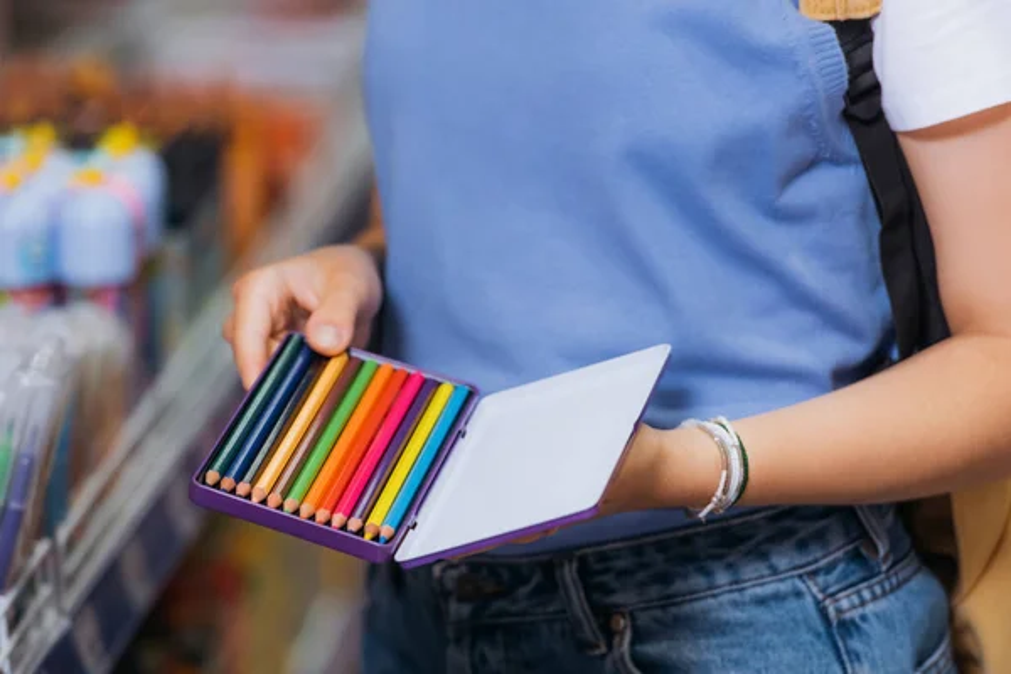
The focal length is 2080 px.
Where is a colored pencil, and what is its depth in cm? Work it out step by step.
Pixel: (408, 459)
Endpoints: (366, 538), (447, 385)
Apparent size = √((447 - 366)² + (538 - 385)²) = 173 px
Physical size ≈ 8.1 cm
Depth = focal length · physical size / apparent size = 2080 · 8.1 / 173 = 97.4 cm
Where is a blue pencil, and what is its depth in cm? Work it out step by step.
Pixel: (423, 464)
Endpoints: (381, 543), (464, 388)
Apparent size = √((464 - 381)² + (543 - 388)²) = 176 px
Physical size ≈ 8.1 cm
Depth = focal length · physical size / apparent size = 2080 · 8.1 / 176 = 95.7 cm
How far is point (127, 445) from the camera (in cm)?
128.8
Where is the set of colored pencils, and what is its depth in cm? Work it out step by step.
Pixel: (336, 440)
Endpoints: (214, 454), (454, 423)
Apparent size = √((454 - 214)² + (454 - 423)²) = 242 px
Physical size ≈ 11.3 cm
Depth = focal length · physical size / apparent size = 2080 · 11.3 / 242 = 97.1 cm
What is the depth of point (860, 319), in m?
0.994
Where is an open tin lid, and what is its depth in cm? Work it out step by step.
Pixel: (533, 459)
Endpoints: (398, 560), (668, 354)
Apparent size = √((668 - 398)² + (560 - 354)²) = 340 px
Physical size ≈ 14.7 cm
Depth = focal length · physical size / apparent size = 2080 · 14.7 / 340 = 89.9 cm
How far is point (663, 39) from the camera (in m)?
0.956
